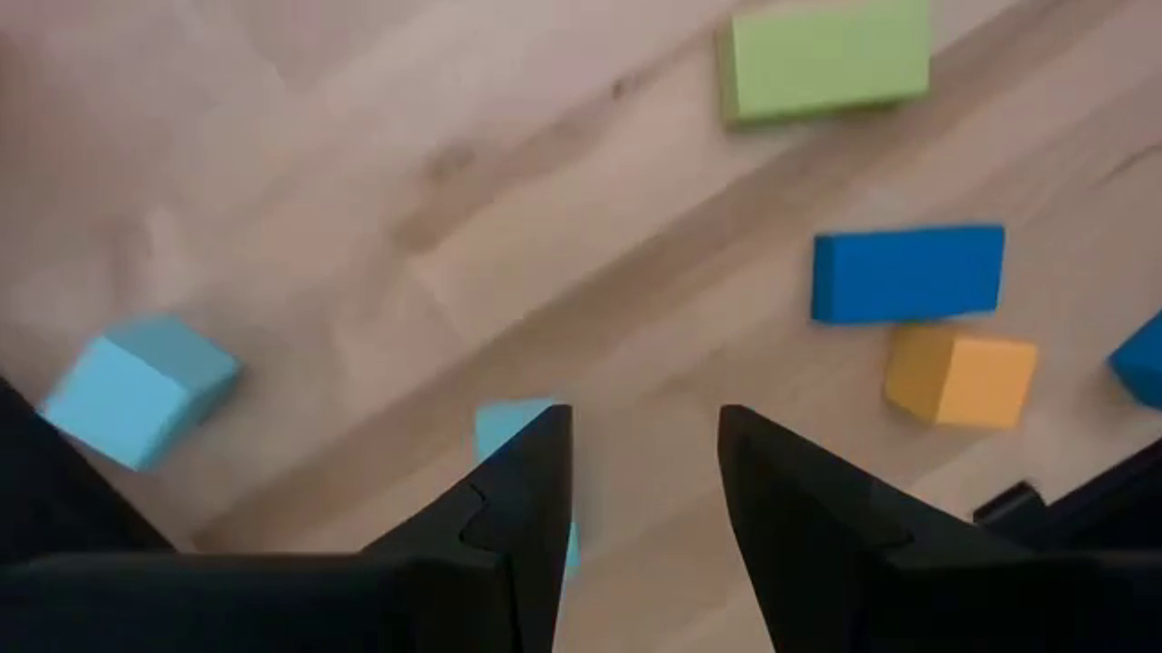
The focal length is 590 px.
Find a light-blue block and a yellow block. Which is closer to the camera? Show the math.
Light-blue block: pixel (147, 381), depth ≈ 15.9 cm
Yellow block: pixel (957, 372), depth ≈ 18.5 cm
Compare the depths: 15.9 < 18.5
Closer: light-blue block
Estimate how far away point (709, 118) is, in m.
0.185
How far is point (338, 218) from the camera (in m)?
0.182
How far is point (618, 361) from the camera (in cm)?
20.3
